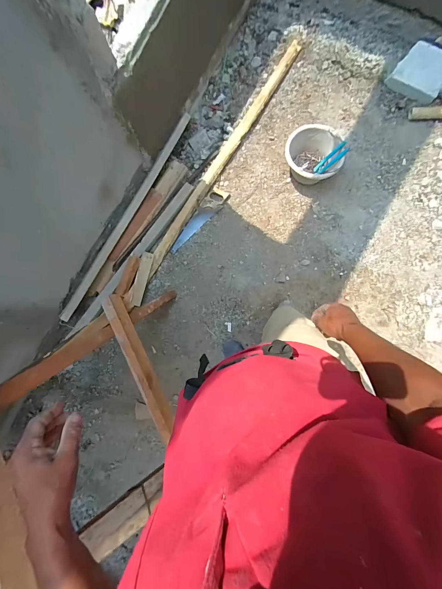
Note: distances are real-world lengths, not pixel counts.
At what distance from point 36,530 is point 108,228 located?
1.210 m

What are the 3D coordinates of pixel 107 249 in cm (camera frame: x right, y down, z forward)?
(-55.6, -22.2, 136.2)

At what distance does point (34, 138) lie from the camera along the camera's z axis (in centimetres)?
76.9

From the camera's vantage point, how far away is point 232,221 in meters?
1.440

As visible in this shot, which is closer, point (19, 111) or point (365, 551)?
point (365, 551)

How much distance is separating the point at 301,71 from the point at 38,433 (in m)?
1.931

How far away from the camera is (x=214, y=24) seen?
1424mm

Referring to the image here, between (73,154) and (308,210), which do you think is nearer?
(73,154)

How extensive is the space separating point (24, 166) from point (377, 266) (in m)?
1.470

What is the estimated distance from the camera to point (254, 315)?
54.38 inches

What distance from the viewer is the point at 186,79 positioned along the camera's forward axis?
1.531m

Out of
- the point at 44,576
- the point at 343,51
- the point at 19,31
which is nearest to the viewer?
the point at 44,576

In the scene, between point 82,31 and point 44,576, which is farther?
point 82,31

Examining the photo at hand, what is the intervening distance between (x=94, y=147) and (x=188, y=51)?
3.070 ft

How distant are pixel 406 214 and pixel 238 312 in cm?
96.3

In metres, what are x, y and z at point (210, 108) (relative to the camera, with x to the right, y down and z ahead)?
(-0.058, -1.022, 1.542)

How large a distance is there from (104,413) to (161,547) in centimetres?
140.9

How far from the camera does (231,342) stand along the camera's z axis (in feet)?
4.489

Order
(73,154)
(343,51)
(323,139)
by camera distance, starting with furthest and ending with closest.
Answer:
(343,51)
(323,139)
(73,154)

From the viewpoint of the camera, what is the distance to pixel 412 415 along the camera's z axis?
0.340 m

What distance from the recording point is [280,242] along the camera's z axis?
141.3cm

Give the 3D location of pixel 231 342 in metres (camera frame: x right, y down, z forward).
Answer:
(0.050, 0.236, 1.368)

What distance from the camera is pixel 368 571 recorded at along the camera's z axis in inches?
5.33
